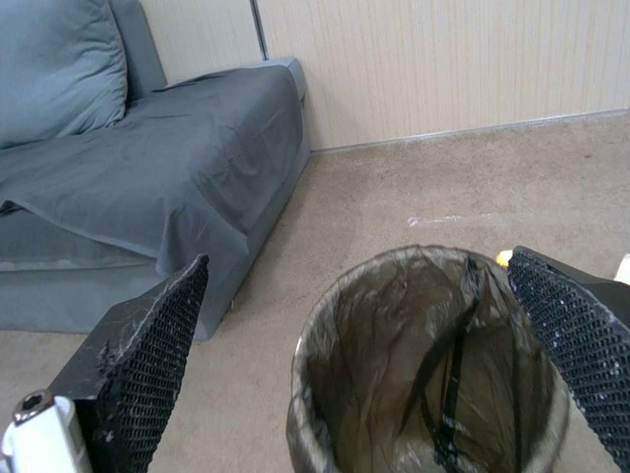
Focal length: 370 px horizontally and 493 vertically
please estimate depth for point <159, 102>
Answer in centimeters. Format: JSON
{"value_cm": 123.1}

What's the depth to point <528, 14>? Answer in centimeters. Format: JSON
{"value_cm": 102.7}

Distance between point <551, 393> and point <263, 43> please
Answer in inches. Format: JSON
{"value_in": 47.8}

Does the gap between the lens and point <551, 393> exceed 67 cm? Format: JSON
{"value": false}

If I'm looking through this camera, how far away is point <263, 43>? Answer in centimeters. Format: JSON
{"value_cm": 129.0}

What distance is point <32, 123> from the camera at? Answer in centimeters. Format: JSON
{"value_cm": 124.4}

